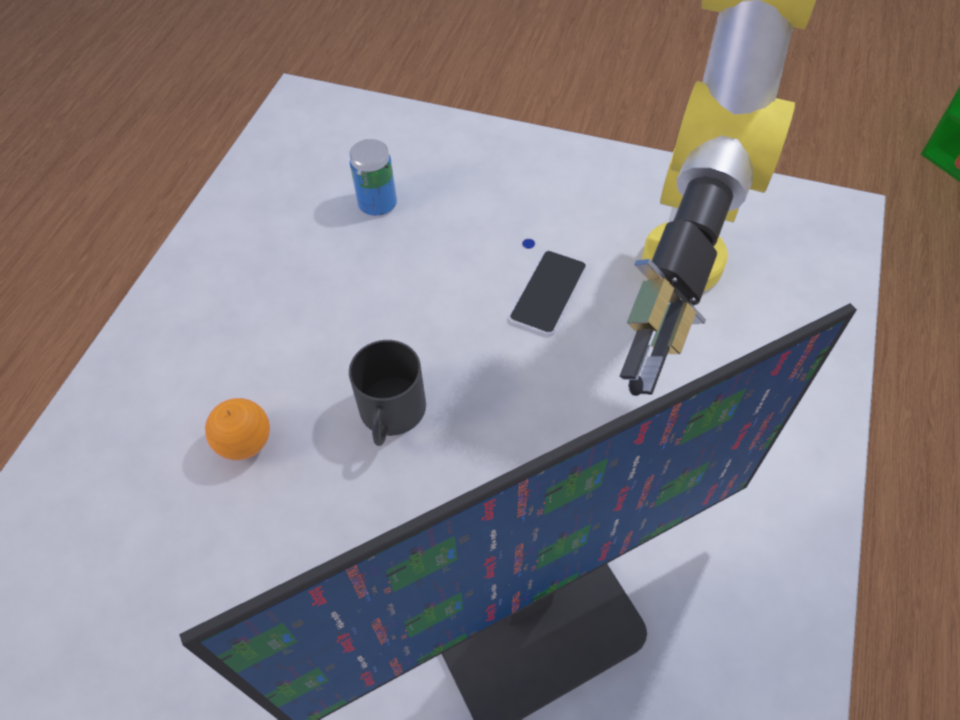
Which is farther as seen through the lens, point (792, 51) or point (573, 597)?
point (792, 51)

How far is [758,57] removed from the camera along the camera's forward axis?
777 mm

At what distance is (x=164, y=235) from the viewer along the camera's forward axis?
2.298 metres

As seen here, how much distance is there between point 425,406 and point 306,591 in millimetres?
557

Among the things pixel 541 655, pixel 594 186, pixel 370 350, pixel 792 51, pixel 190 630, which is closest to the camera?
pixel 190 630

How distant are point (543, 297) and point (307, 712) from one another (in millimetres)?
650

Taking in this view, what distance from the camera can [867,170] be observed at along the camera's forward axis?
7.848ft

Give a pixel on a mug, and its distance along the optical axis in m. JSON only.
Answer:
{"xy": [388, 379], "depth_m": 1.110}

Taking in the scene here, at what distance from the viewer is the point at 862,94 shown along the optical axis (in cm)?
258.0

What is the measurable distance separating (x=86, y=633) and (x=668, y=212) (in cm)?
99.4

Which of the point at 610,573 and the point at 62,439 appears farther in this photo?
the point at 62,439

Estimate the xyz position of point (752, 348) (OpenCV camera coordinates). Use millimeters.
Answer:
(382, -16, 1132)

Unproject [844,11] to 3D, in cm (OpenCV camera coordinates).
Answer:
(127.5, -121.9, 282.2)

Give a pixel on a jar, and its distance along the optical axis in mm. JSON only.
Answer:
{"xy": [373, 177], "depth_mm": 1208}

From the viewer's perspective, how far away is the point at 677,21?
9.210 feet

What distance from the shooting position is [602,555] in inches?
32.83

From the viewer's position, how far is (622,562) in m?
0.966

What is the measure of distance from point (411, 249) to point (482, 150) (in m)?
0.244

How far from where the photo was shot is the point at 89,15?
2887 mm
